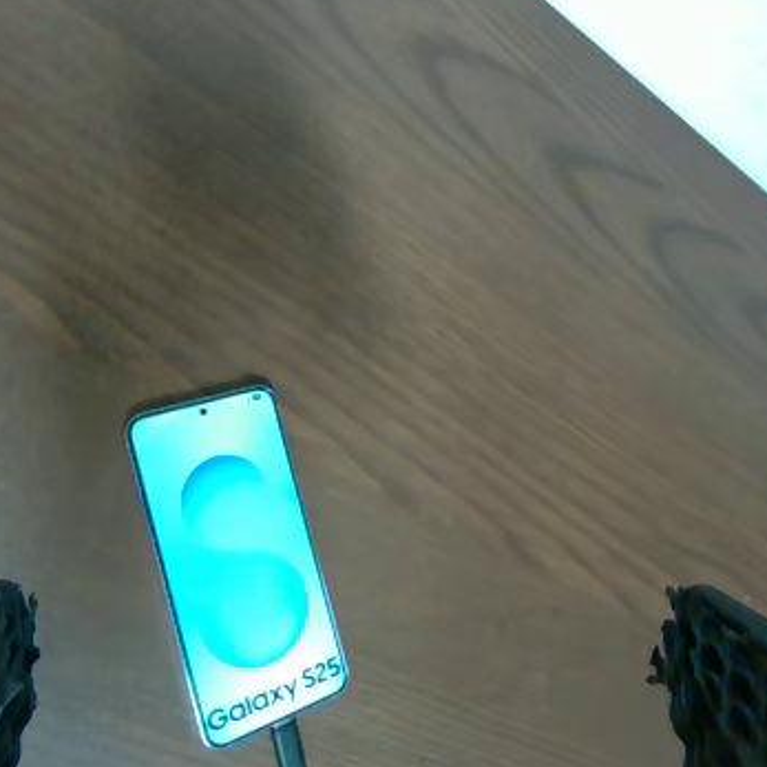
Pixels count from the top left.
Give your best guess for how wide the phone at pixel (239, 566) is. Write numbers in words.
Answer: seven centimetres
